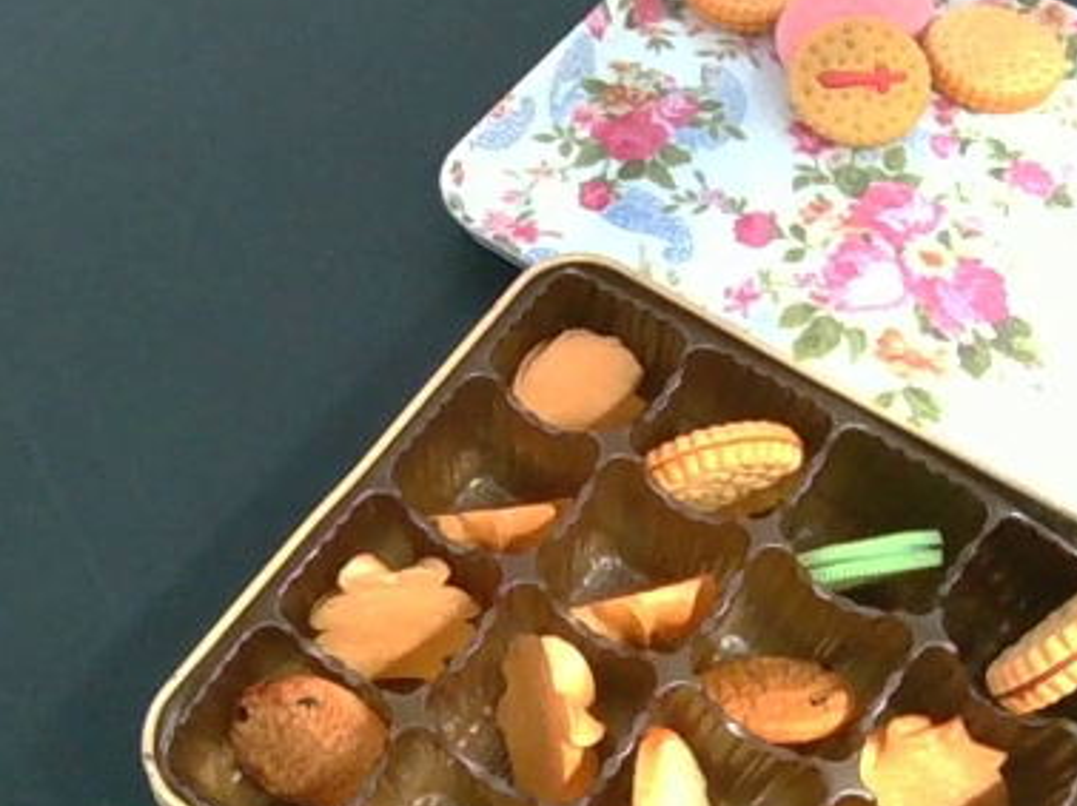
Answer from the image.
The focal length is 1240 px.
If this photo were rotated 90 degrees counterclockwise, would the round orange cookie at x=856, y=75 end up nearer the top or bottom? -> Top
Is the horizontal gap from the round golden cookie at x=998, y=61 to the right edge bigger than half the image width? -> No
If a crop mistakenly cut the part of the floral tray at x=933, y=263 out of the photo, which half was removed, right or left? -> Right
